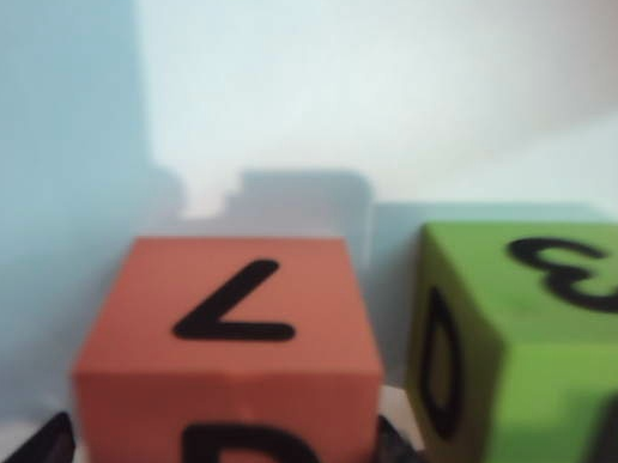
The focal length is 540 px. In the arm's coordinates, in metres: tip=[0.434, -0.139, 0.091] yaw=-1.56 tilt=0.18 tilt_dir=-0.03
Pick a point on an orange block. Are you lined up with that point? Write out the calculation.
Orange block: at (228, 365)
Going straight down, the gripper lands at: (220, 435)
Error right in the image ≈ 0.001 m
Error up in the image ≈ 0.017 m
Image right, in the arm's axes = (cos(yaw), sin(yaw)) = (cos(-1.56), sin(-1.56)) = (0.011, -1.000)
Image up, in the arm's axes = (-sin(yaw), cos(yaw)) = (1.000, 0.011)
Move = error right × image right + error up × image up = 0.001 × (0.011, -1.000) + 0.017 × (1.000, 0.011) = (0.017, -0.001) m
Goal = tip + move = (0.434, -0.139) + (0.017, -0.001) = (0.451, -0.140) m
Length of the move = √(0.017² + (-0.001)²) = 0.017 m
Lined up (within 0.02 m)? 0.017 < 0.02, so yes
